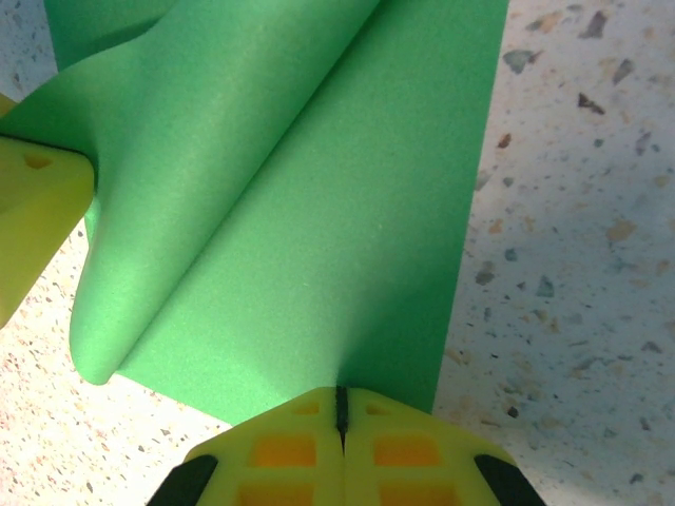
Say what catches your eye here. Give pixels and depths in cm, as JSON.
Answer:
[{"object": "paper", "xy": [316, 233], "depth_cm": 8.3}]

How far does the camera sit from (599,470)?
74 millimetres

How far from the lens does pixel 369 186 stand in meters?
0.07

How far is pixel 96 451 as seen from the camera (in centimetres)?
15.2

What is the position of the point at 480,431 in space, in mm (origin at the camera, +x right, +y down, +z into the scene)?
(28, 35, 82)

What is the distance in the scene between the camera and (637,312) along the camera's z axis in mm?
64

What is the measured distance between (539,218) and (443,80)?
1.06 inches

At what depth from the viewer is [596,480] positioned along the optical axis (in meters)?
0.07

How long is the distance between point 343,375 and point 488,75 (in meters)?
0.07

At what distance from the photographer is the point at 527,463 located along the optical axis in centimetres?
7.9

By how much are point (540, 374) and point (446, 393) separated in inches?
0.72

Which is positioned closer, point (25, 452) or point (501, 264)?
point (501, 264)

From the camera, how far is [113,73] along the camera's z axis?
82 mm

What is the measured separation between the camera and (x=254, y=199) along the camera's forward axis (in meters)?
0.09

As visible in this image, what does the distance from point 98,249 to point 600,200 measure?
102mm

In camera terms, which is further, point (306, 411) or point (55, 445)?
point (55, 445)

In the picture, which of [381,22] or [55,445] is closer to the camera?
[381,22]

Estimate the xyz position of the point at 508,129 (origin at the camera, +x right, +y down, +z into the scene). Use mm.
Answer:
(27, -20, 64)
